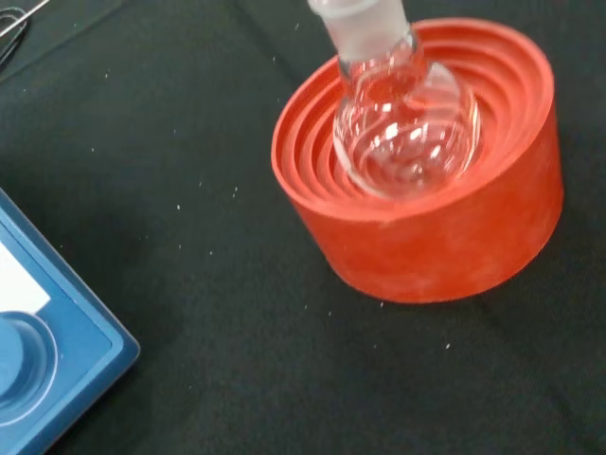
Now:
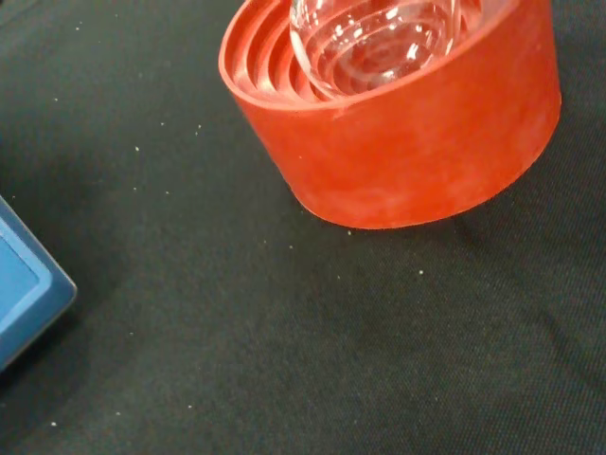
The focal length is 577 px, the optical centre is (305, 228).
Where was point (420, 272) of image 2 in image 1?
[447, 345]
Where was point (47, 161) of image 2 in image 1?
[91, 213]
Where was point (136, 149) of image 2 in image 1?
[178, 207]
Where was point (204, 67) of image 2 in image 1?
[235, 128]
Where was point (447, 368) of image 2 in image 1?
[473, 433]
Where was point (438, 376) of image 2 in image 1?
[466, 441]
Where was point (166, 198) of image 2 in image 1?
[210, 258]
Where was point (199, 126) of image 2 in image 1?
[236, 189]
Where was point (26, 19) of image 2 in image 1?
[51, 58]
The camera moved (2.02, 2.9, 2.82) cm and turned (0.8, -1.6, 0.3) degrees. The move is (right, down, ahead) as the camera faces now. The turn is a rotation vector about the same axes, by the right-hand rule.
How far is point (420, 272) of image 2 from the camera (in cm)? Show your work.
Match in image 1: (447, 345)
Lens distortion: small
With the camera's turn undone = (447, 345) rotated by (-0.8, 1.6, -0.3) degrees = (465, 354)
Disparity in y = 354 - 272 = 82 px
Pixels from centre = 354 - 228 = 126 px
Depth = (focal length * move down - pixels from centre * move ahead) / disparity = (577 * 2.9 - 126 * 2.82) / 82 = (1673.3 - 355.32) / 82 = 1317.98 / 82 = 16.1 cm
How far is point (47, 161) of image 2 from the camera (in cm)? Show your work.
Match in image 1: (91, 213)
Lens distortion: small
With the camera's turn undone = (91, 213) rotated by (-0.8, 1.6, -0.3) degrees = (109, 222)
Disparity in x = 109 - 47 = 62 px
Pixels from centre = 109 - 305 = -196 px
Depth = (focal length * move right - pixels from centre * move ahead) / disparity = (577 * 2.02 - (-196) * 2.82) / 62 = (1165.54 - (-552.72)) / 62 = 1718.26 / 62 = 27.7 cm
